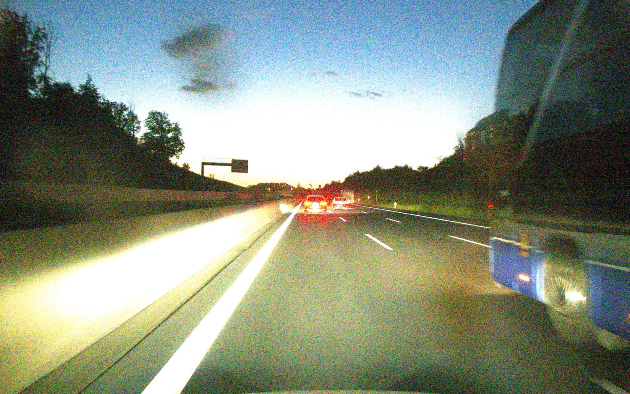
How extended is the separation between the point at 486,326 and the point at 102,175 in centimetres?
7143

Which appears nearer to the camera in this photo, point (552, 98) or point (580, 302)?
point (580, 302)

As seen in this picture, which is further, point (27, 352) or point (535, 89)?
point (535, 89)

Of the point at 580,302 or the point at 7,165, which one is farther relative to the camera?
the point at 7,165

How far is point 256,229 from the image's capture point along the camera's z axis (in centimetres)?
2328

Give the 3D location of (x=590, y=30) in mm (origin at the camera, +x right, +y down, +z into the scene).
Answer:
(2811, -1617, 5506)

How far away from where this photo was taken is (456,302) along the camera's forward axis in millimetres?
7928

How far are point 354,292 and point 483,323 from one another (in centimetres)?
253

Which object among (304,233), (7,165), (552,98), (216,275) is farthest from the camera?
(7,165)

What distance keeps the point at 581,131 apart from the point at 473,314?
2768mm

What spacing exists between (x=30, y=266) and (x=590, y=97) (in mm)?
5511

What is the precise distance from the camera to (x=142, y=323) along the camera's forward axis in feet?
21.3

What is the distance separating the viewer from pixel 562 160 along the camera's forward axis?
19.2 ft

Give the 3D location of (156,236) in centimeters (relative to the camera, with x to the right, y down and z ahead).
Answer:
(-265, 66, 858)

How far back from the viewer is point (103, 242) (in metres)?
6.34

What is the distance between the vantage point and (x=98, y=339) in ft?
18.4

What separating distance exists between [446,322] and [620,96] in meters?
3.16

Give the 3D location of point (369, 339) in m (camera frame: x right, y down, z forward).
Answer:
(0.53, 1.49, 5.72)

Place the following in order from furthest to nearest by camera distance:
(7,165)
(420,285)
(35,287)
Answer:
(7,165), (420,285), (35,287)

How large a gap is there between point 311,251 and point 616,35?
1089cm

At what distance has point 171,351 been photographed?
5.31 meters

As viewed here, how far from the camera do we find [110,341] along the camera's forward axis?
5.60 metres

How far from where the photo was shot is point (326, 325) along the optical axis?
21.0 ft
